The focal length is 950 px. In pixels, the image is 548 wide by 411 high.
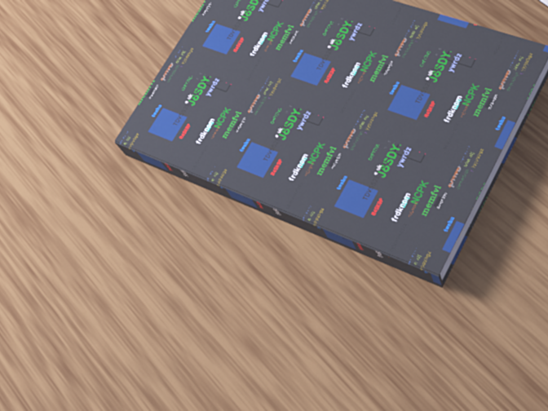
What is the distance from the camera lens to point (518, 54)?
1.980ft

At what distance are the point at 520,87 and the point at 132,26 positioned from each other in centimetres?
30.3

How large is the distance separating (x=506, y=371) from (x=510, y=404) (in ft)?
0.064

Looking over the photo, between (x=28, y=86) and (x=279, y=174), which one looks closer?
(x=279, y=174)

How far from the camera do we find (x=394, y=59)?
2.058 feet

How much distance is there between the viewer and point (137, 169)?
0.671 metres

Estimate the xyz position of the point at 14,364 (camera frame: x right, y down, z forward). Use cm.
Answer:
(-17.1, 10.4, 63.1)

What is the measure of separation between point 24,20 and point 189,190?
0.739 ft

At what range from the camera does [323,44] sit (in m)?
0.648

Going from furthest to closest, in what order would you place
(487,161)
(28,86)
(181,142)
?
(28,86) → (181,142) → (487,161)

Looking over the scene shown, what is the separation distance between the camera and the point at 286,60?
65.1 centimetres

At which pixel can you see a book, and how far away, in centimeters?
(343, 119), 61.8 centimeters

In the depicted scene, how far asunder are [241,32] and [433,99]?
15.1 centimetres

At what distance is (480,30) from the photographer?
0.619 meters

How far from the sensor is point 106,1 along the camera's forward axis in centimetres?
74.8

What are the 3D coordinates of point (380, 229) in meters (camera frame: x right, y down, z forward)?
(0.065, 0.015, 0.577)

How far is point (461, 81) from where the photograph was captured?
0.606m

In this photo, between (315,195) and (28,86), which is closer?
(315,195)
